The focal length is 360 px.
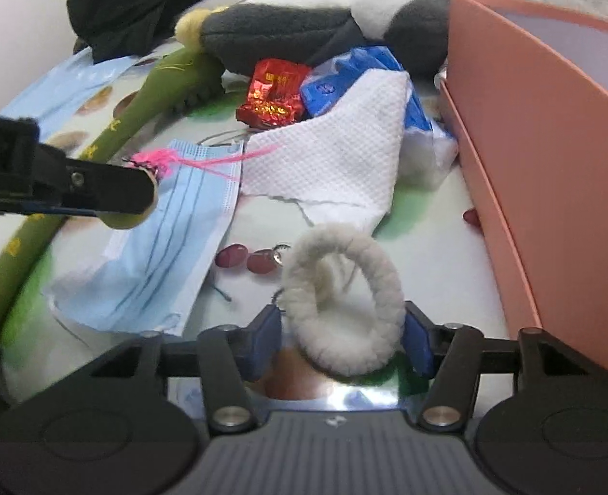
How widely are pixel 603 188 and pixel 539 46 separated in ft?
0.236

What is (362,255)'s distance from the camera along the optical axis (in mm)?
131

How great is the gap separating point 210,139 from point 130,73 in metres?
0.333

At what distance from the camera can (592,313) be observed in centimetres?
8.6

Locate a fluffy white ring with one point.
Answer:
(342,300)

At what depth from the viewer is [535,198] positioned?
0.429 feet

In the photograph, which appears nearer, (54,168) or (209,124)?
(54,168)

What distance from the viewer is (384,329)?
0.129 meters

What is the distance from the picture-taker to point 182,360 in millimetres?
88

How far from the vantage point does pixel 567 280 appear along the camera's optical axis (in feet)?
0.342

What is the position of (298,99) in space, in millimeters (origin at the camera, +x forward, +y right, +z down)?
(323, -7, -141)

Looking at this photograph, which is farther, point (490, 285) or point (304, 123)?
point (304, 123)

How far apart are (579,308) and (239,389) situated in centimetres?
11.0

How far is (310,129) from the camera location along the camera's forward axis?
244mm

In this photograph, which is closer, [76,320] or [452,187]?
[76,320]

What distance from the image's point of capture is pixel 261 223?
0.230 metres

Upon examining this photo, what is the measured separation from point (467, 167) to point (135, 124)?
0.300 metres

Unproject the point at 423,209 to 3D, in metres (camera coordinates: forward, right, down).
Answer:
(0.223, 0.077, -0.024)

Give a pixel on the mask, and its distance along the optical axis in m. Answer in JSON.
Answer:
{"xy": [154, 261], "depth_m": 0.217}
